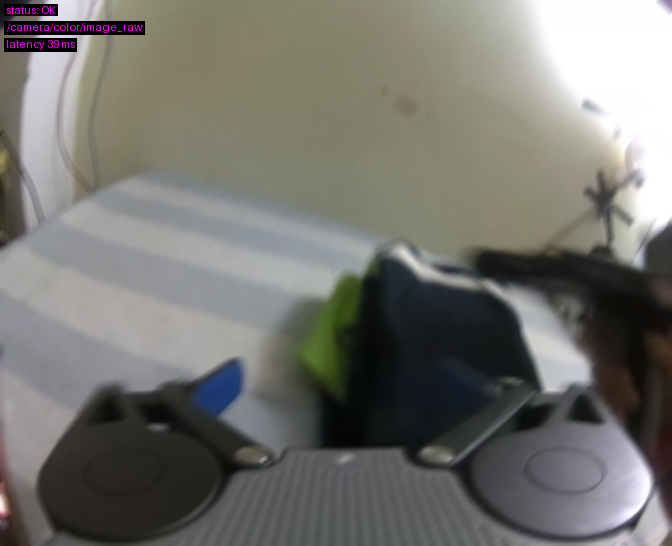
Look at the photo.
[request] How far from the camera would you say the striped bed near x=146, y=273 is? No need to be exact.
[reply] In camera coordinates, the striped bed near x=146, y=273 has a depth of 286 millimetres.
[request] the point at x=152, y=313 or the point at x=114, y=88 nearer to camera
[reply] Between the point at x=152, y=313 and the point at x=114, y=88, the one closer to the camera is the point at x=152, y=313.
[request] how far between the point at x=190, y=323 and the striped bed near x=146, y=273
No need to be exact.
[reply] The estimated distance from the striped bed near x=146, y=273 to the point at x=190, y=323 is 94 millimetres.
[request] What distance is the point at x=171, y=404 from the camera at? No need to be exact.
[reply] Along the camera's viewing axis, the point at x=171, y=404 is 80 millimetres out.
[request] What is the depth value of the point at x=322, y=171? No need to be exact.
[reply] Measured from the camera, the point at x=322, y=171 is 492 millimetres away.
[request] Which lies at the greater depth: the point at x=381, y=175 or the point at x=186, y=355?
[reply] For the point at x=381, y=175 versus the point at x=186, y=355, the deeper object is the point at x=381, y=175.
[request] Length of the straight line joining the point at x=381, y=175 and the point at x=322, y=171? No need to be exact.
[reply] Going straight from the point at x=381, y=175 to the point at x=322, y=171 covers 99 millimetres.
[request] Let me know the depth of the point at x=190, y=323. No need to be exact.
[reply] The point at x=190, y=323 lies at roughly 251 millimetres from the camera.
